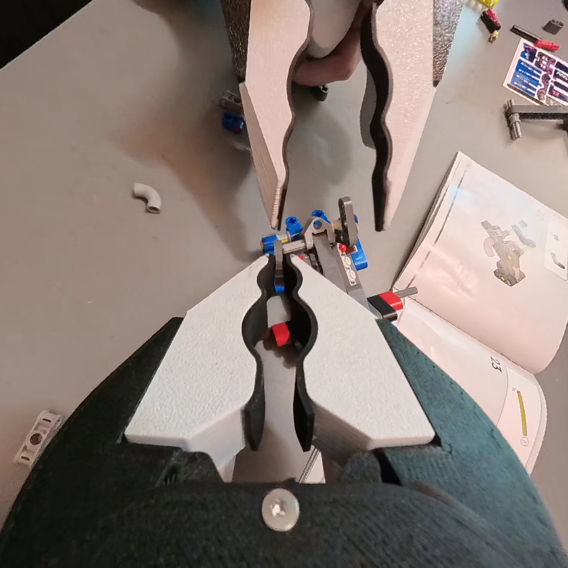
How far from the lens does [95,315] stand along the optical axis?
16.8 centimetres

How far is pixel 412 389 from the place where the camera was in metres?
0.074

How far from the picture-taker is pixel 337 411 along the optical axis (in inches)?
2.69

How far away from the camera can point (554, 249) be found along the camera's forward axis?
231mm

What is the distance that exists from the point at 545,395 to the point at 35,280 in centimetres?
30.5

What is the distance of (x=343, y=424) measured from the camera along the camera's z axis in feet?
0.217

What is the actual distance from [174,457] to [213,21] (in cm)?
30.8

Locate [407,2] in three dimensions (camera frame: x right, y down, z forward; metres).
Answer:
(0.051, -0.116, 0.135)

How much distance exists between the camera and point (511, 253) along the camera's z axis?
21.8 cm

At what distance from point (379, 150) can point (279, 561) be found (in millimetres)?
157

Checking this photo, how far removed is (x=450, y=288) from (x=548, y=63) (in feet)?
0.933

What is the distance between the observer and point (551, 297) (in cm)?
21.0

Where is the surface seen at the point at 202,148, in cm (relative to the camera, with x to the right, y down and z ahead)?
(-5.4, -8.9, 21.4)

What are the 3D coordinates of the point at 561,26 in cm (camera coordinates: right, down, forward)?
(27.6, -25.6, 32.7)

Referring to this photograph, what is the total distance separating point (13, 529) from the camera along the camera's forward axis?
0.163ft

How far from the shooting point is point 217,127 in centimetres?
22.1

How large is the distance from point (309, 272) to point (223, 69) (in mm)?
204

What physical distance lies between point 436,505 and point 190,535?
0.038m
